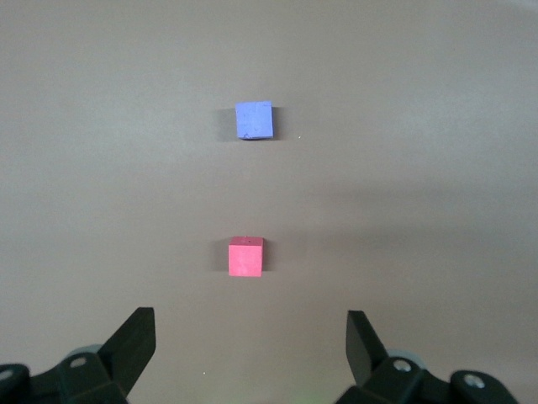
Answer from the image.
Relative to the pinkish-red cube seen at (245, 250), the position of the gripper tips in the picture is lower.
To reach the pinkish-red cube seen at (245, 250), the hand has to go left.
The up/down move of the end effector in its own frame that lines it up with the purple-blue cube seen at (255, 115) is 180mm up.
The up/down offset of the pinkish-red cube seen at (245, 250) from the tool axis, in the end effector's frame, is 57mm down.
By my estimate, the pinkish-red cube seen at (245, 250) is 594mm from the camera.
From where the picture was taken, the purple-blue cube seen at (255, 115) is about 556mm away.
